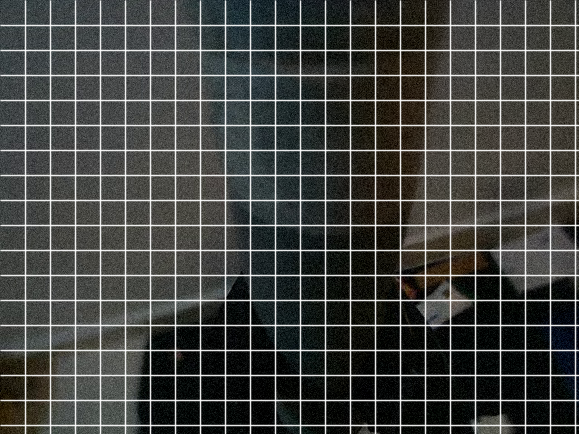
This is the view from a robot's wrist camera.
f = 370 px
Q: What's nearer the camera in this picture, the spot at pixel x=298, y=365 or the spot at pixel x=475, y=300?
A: The spot at pixel x=298, y=365.
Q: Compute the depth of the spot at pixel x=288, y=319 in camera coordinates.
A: About 6.1 cm.
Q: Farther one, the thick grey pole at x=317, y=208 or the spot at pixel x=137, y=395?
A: The spot at pixel x=137, y=395.
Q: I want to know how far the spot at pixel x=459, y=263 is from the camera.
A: About 73.0 cm.
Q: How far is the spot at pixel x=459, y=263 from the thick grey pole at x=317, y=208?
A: About 75.8 cm.
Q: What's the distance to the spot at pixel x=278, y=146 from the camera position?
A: About 5.2 cm.
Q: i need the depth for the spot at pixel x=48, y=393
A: About 87.1 cm.
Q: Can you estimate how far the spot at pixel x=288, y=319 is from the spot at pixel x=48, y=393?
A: About 107.8 cm.
